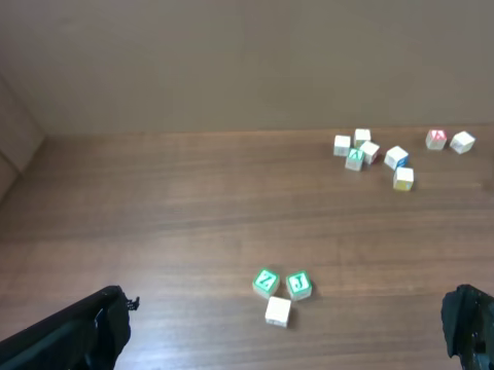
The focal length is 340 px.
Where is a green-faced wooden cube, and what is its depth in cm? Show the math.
Pixel: (297, 282)
Edge pixels: (295, 274), (303, 298)
Span in pixels = sqrt((303 - 295)**2 + (298 - 274)**2) = 25 px
Real span ~ 3.8 cm
Distance = focal length * real span / span in pixels = 340 * 3.8 / 25 = 51.7 cm
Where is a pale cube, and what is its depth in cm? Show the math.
Pixel: (277, 313)
Edge pixels: (275, 325), (281, 298)
Span in pixels = sqrt((281 - 275)**2 + (325 - 298)**2) = 28 px
Real span ~ 3.6 cm
Distance = focal length * real span / span in pixels = 340 * 3.6 / 28 = 43.7 cm
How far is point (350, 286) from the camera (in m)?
0.512
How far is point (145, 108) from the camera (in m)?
0.706
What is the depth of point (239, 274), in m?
0.528
